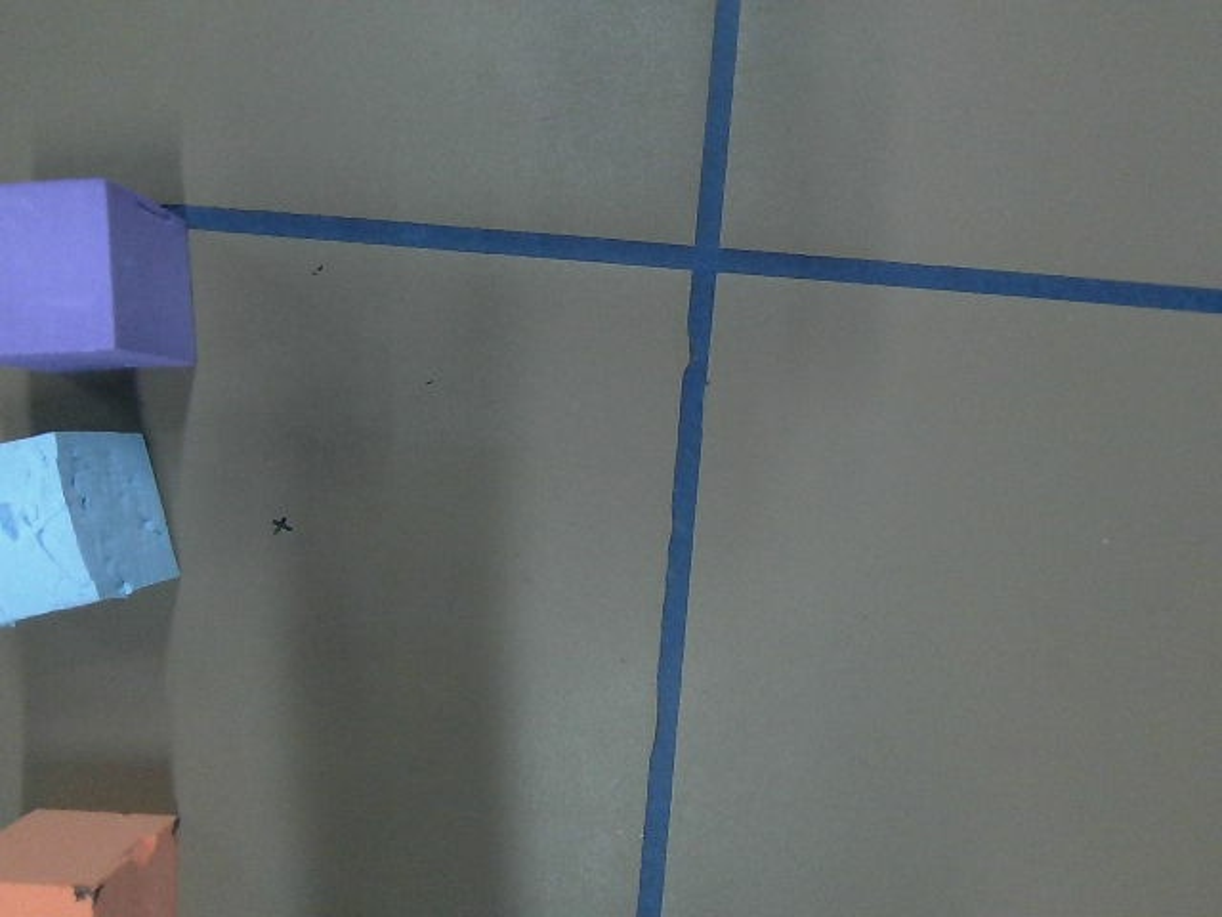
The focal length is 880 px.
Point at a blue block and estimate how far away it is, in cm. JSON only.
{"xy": [83, 520], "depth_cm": 31.3}
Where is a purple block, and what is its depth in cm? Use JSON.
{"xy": [96, 266], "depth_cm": 30.3}
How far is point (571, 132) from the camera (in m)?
0.363
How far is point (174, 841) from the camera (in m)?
0.365
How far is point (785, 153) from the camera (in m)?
0.364
